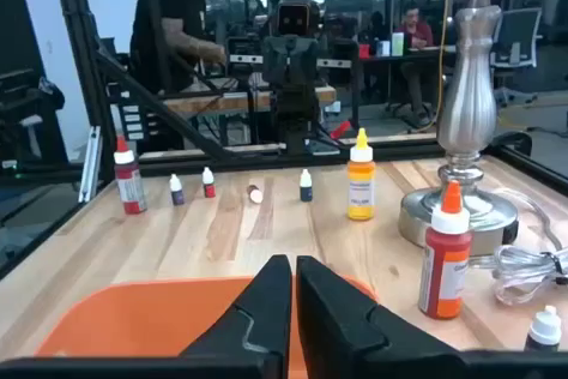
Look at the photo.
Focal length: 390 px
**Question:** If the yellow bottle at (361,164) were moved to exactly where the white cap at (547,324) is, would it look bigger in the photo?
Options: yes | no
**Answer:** yes

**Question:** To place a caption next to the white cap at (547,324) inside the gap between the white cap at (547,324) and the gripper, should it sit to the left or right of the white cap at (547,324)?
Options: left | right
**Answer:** left

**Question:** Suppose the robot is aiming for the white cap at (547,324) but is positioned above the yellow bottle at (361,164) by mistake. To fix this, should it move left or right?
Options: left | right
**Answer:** right

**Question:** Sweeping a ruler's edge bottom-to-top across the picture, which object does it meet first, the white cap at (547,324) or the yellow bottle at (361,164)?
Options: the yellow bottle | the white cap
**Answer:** the white cap

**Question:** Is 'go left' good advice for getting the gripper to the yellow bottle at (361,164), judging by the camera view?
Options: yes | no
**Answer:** no

